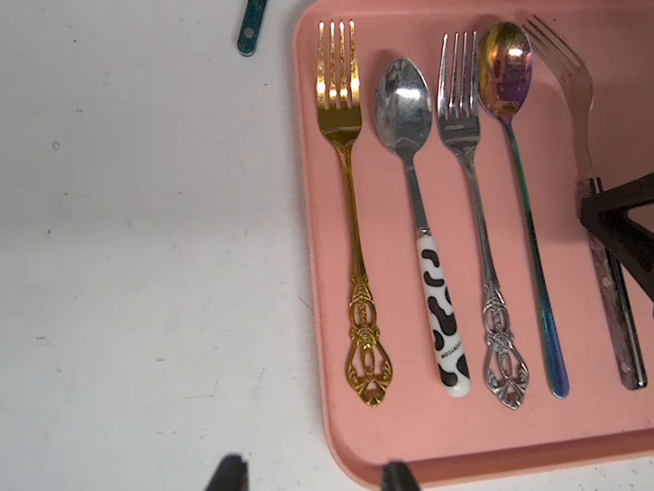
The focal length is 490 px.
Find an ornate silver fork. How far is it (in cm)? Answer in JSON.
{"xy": [463, 128], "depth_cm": 30.4}
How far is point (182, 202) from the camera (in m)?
0.284
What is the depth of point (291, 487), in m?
0.258
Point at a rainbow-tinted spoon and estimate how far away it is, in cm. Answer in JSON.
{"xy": [505, 69], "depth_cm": 30.1}
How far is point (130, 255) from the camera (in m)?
0.275
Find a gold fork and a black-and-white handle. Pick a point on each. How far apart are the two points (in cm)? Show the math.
Gold fork: at (339, 128), depth ≈ 29.3 cm
Black-and-white handle: at (443, 317), depth ≈ 27.2 cm
Offset in the image plane ≈ 11.5 cm
Depth offset = 29.3 - 27.2 = 2.1 cm
Distance = sqrt(offset in the image plane^2 + depth offset^2) = sqrt(11.5^2 + 2.1^2) = 11.7 cm
